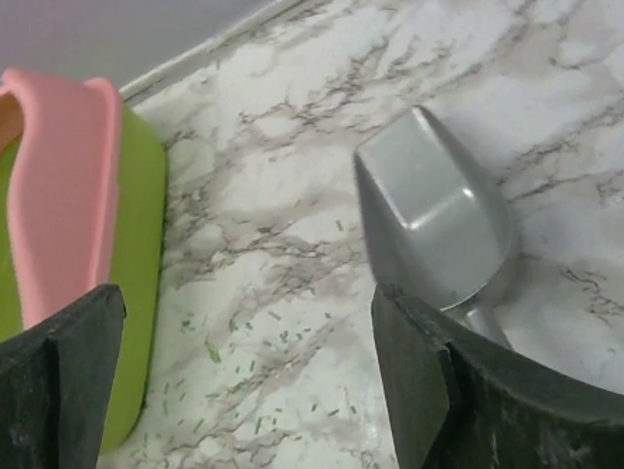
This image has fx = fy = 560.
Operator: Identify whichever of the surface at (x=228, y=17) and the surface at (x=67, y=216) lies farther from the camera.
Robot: The surface at (x=228, y=17)
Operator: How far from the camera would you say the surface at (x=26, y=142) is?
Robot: 41.6 centimeters
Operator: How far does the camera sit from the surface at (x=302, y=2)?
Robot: 49.1 centimeters
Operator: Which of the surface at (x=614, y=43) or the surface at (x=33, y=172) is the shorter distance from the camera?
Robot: The surface at (x=614, y=43)
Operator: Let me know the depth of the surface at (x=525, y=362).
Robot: 9.5 centimeters
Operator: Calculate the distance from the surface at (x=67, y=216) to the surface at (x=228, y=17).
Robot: 26.6 centimeters
